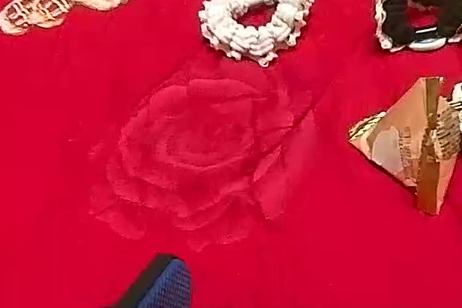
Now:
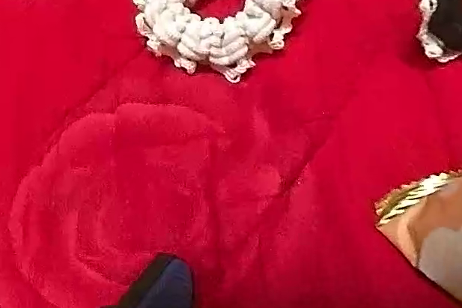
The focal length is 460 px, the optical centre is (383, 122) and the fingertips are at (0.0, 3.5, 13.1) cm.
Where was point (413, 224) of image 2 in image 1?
[369, 136]
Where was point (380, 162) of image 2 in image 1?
[353, 107]
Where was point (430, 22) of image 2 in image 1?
[383, 27]
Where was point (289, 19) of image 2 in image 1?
[299, 27]
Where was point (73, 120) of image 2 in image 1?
[157, 90]
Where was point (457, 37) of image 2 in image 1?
[401, 36]
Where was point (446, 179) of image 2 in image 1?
[387, 111]
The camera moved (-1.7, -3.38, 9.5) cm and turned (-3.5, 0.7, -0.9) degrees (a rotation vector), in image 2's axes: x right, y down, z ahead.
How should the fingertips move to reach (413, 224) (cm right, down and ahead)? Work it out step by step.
In image 1: (369, 136)
Lens distortion: small
Without the rotation = (369, 136) rotated by (3.5, -0.7, 0.9) degrees = (363, 108)
Shift in y = 108 - 224 = -116 px
Pixels from centre = 108 - 122 = -14 px
Depth = (focal length · move down - pixels from centre · move ahead) / shift = (460 · (-3.38) - (-14) · 9.5) / (-116) = (-1554.8 - (-133)) / (-116) = -1421.8 / (-116) = 12.3 cm
Right of the camera = (x - centre x) · depth / focal length = (413 - 383) · 12.3 / 460 = 0.8 cm
Down from the camera = (y - centre y) · depth / focal length = (224 - 122) · 12.3 / 460 = 2.7 cm
Offset = (right, down, depth) - fingertips = (0.8, 2.7, 12.3) - (0.0, 3.5, 13.1) = (0.8, -0.8, -0.8) cm
Would closing now pinch that exact spot? yes
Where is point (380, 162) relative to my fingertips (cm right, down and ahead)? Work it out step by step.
In image 1: (353, 107)
Lens distortion: small
Without the rotation = (353, 107) rotated by (3.5, -0.7, 0.9) degrees = (348, 78)
Shift in y = 78 - 162 = -84 px
Pixels from centre = 78 - 122 = -44 px
Depth = (focal length · move down - pixels from centre · move ahead) / shift = (460 · (-3.38) - (-44) · 9.5) / (-84) = (-1554.8 - (-418)) / (-84) = -1136.8 / (-84) = 13.5 cm
Right of the camera = (x - centre x) · depth / focal length = (380 - 383) · 13.5 / 460 = -0.1 cm
Down from the camera = (y - centre y) · depth / focal length = (162 - 122) · 13.5 / 460 = 1.2 cm
Offset = (right, down, depth) - fingertips = (-0.1, 1.2, 13.5) - (0.0, 3.5, 13.1) = (-0.1, -2.3, 0.4) cm
Would closing now pinch that exact spot? no
